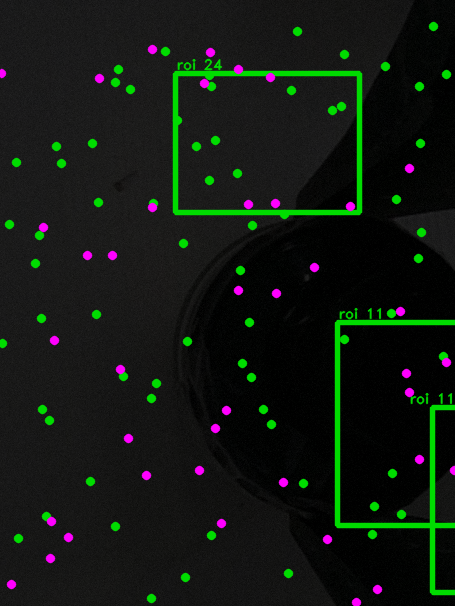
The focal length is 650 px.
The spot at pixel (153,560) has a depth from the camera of 0.233 m.
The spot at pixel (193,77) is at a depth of 0.245 m.
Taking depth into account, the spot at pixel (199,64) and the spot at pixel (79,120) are 0.049 m apart.
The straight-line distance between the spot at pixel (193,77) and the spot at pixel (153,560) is 0.180 m.
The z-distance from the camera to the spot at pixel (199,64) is 0.245 m.
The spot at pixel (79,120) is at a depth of 0.240 m.
